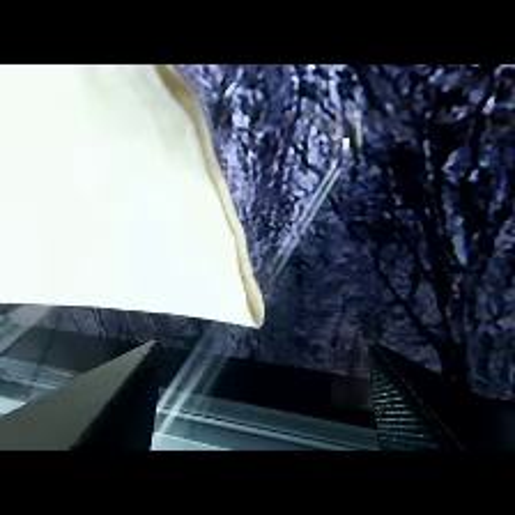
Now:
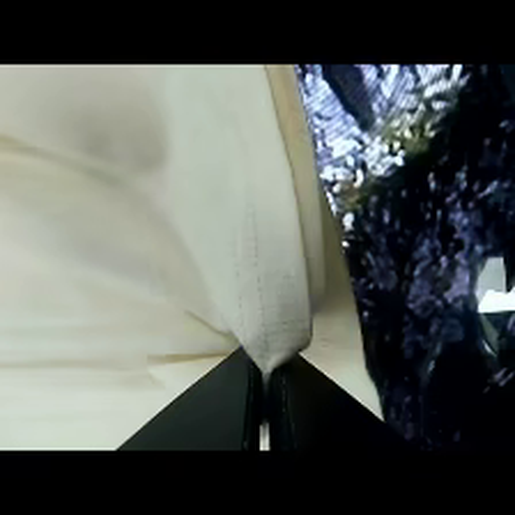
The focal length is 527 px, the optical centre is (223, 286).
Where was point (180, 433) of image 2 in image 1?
on the gripper
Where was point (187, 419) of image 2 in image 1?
on the gripper
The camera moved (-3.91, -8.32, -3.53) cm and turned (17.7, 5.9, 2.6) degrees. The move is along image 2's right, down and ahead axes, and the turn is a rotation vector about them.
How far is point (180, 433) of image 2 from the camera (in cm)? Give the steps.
Match in image 1: it moves with the camera, so can't triangulate
Estimated depth ≈ 10.9 cm
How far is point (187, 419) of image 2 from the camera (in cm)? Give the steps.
Match in image 1: it moves with the camera, so can't triangulate
Estimated depth ≈ 11.5 cm
